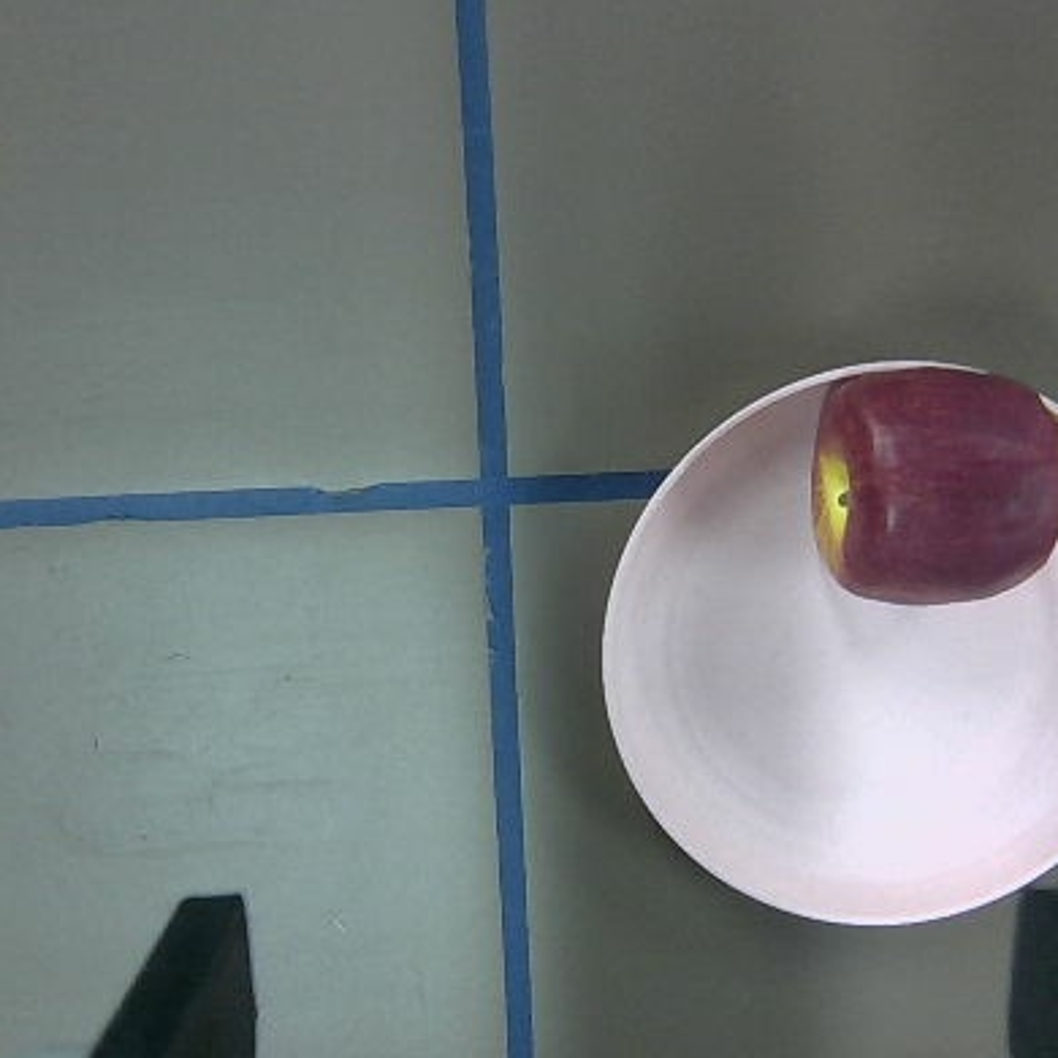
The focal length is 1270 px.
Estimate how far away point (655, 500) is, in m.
0.42
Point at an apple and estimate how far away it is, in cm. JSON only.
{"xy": [939, 481], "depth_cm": 37.7}
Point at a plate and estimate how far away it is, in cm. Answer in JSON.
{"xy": [869, 788], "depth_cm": 46.9}
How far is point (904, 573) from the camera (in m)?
0.39
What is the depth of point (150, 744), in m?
0.47
